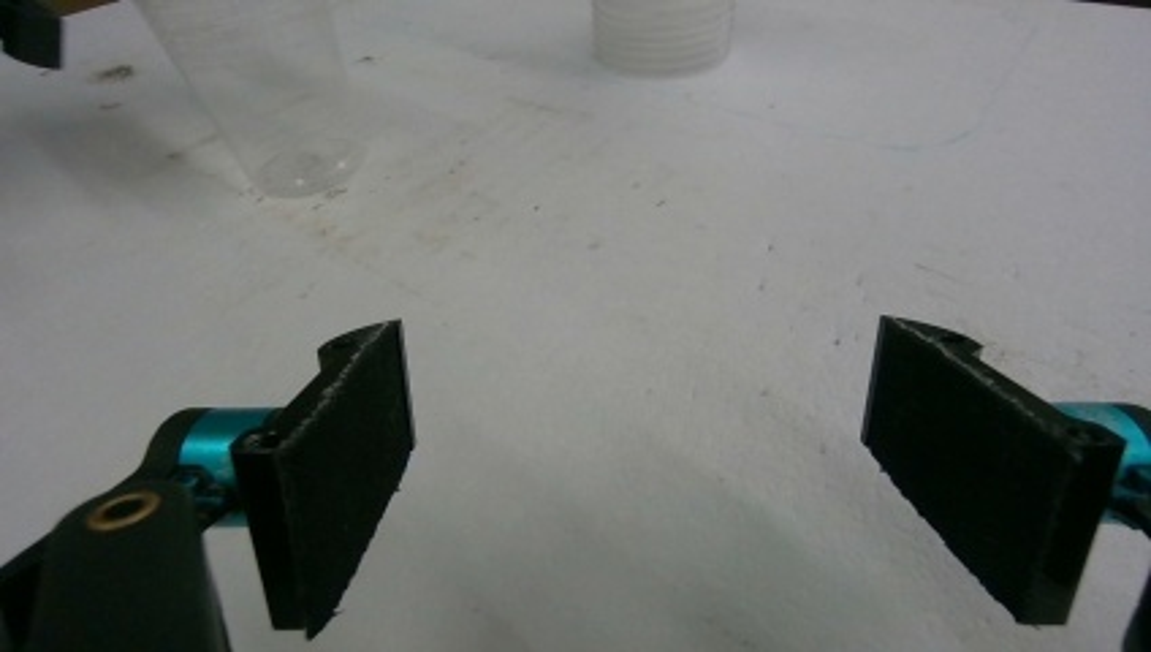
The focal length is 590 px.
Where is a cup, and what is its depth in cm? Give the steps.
Pixel: (661, 36)
Endpoints: (595, 38), (728, 38)
Apparent size = 728 - 595 = 133 px
Physical size: about 6.4 cm
Distance from the camera = focal length * physical size / apparent size = 590 * 6.4 / 133 = 28.4 cm
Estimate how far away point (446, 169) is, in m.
0.24
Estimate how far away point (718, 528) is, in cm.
12.1
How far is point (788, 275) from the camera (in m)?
0.17
